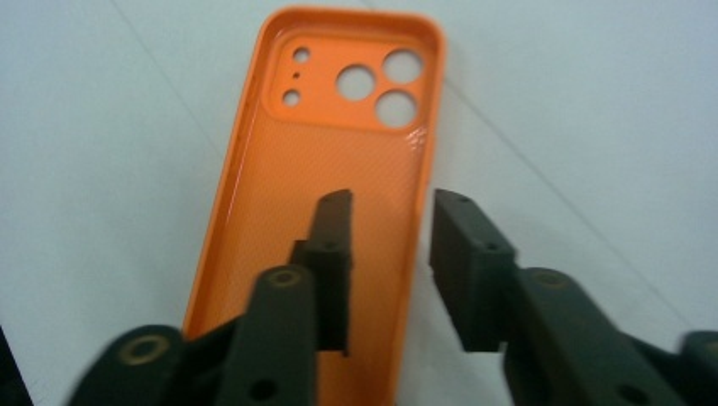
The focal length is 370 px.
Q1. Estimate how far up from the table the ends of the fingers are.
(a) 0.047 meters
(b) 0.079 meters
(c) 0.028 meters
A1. (c) 0.028 meters

